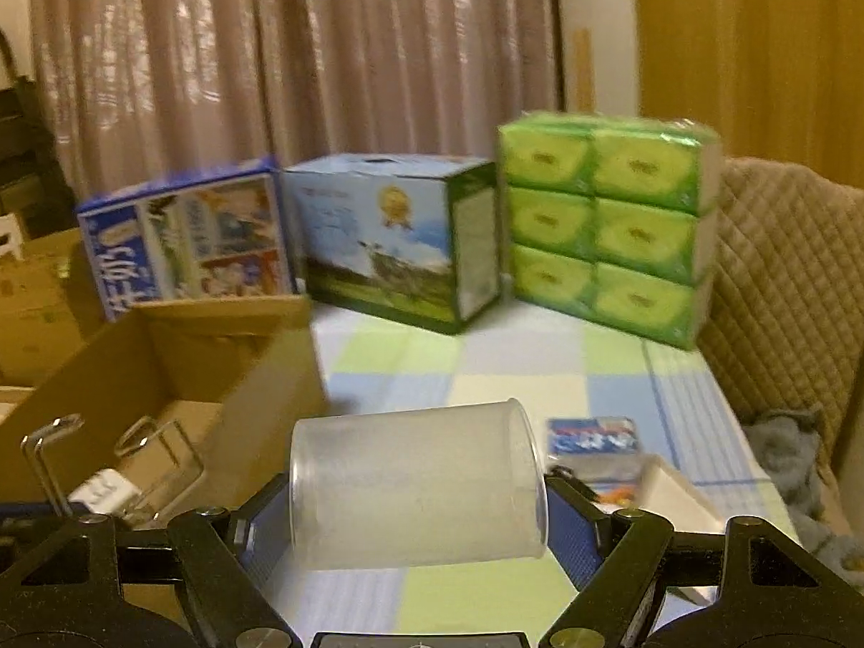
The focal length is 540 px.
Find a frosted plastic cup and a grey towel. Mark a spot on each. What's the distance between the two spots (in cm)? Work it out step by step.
Frosted plastic cup: at (447, 485), depth ≈ 13.2 cm
Grey towel: at (784, 439), depth ≈ 71.7 cm
Offset in the image plane ≈ 59.4 cm
Depth offset = 71.7 − 13.2 = 58.5 cm
Total distance = √(offset in the image plane² + depth offset²) = √(59.4² + 58.5²) = 83.4 cm
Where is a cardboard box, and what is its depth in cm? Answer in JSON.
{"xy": [184, 375], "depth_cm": 57.0}
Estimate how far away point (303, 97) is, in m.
1.442
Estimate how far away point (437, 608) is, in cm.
34.2
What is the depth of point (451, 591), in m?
0.354
